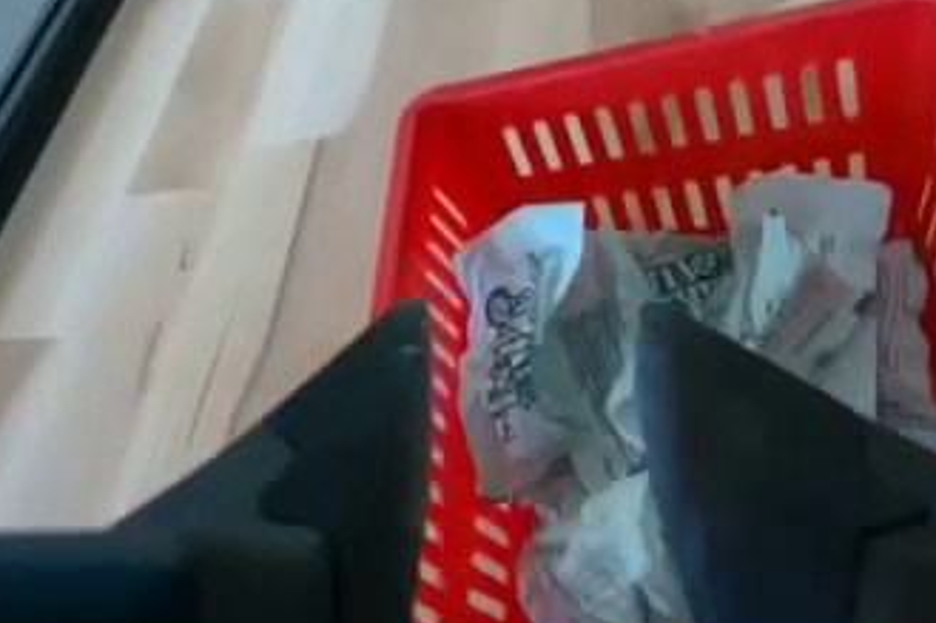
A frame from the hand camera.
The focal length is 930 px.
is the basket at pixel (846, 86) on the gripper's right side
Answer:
Yes
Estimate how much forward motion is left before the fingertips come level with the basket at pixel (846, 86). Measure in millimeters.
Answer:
89 mm
